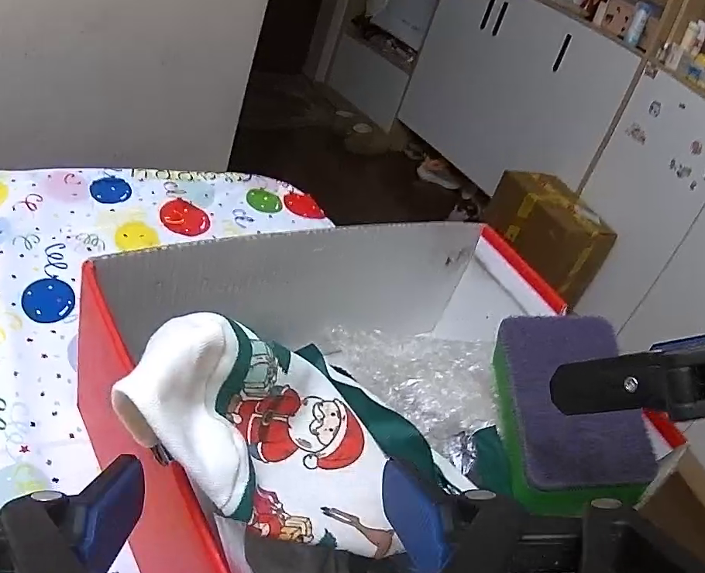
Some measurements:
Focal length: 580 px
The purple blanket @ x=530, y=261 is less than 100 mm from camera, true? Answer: I can't see the purple blanket here.
Is a red box in the frame? Answer: yep
